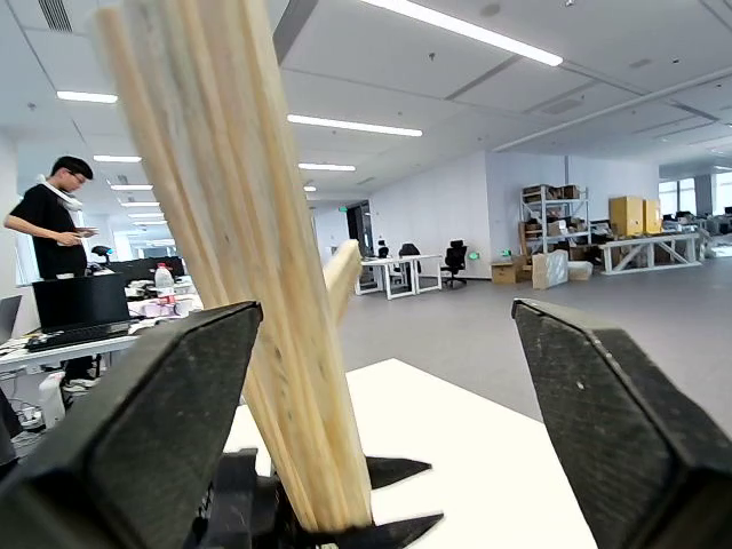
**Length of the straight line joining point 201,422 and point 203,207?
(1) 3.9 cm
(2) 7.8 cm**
2

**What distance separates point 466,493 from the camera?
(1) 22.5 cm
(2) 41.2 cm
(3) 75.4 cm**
2

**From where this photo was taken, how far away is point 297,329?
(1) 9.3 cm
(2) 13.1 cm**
2

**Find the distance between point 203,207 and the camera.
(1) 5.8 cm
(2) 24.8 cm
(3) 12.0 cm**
3

